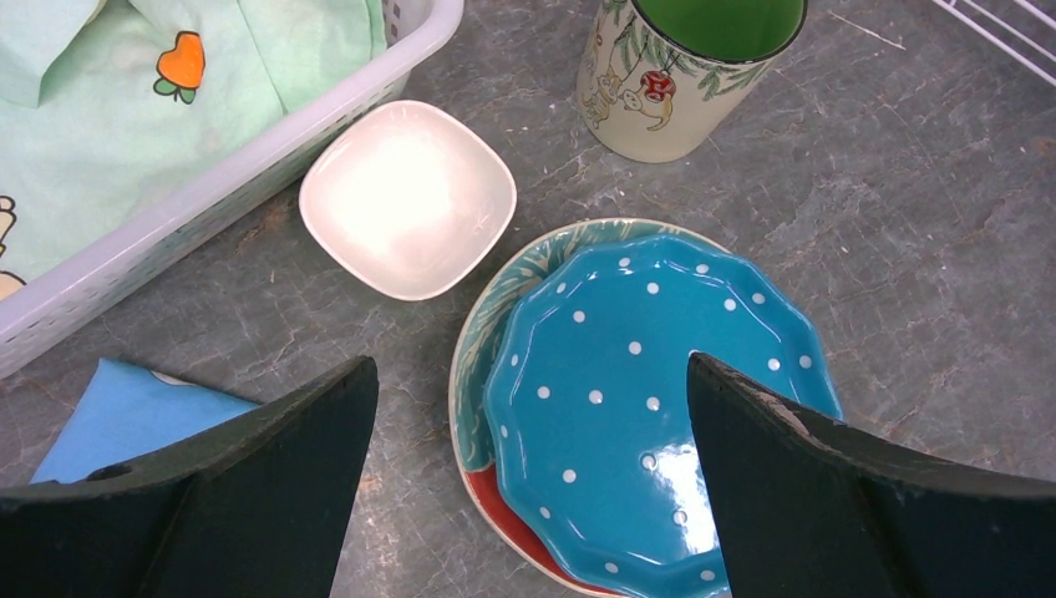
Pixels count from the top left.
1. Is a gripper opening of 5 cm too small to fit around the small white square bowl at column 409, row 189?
Yes
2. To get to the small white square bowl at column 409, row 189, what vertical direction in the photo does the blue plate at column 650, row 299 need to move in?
Up
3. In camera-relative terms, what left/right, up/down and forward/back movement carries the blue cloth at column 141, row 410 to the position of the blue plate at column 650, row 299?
Right by 27.4 cm / up by 5.8 cm / forward by 4.1 cm
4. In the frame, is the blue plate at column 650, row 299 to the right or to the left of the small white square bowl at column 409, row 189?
Right
